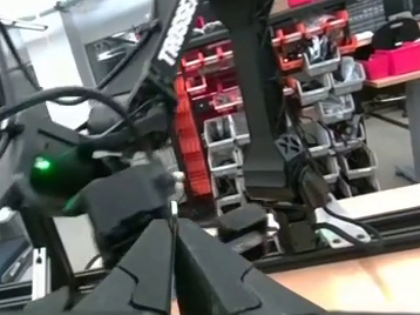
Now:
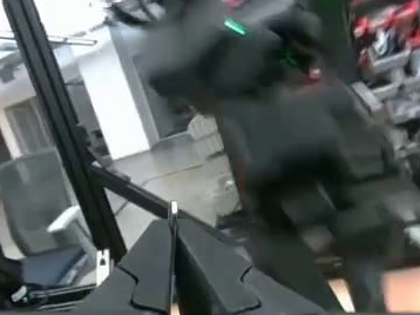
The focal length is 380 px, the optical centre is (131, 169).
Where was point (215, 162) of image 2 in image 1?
[162, 155]
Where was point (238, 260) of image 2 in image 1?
on the gripper
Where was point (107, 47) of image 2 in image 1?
[57, 34]
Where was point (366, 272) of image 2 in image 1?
moved
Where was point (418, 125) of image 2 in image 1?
[344, 126]
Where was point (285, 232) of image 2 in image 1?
moved
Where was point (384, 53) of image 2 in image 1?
[318, 58]
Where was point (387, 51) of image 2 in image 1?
[321, 56]
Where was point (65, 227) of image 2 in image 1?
[8, 219]
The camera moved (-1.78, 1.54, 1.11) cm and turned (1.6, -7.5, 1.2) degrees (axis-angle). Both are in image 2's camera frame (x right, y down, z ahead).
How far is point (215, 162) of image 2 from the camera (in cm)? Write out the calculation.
Same point in image 1: (162, 155)
Lens distortion: small
With the camera's turn undone = (162, 155) rotated by (-1.6, 7.5, -1.2) degrees = (213, 164)
Shift in x = 213 − 215 = -2 px, too small to triangulate
Depth ≈ 280.4 cm
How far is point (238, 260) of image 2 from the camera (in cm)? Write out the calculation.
Same point in image 1: it moves with the camera, so can't triangulate
Depth ≈ 7.8 cm
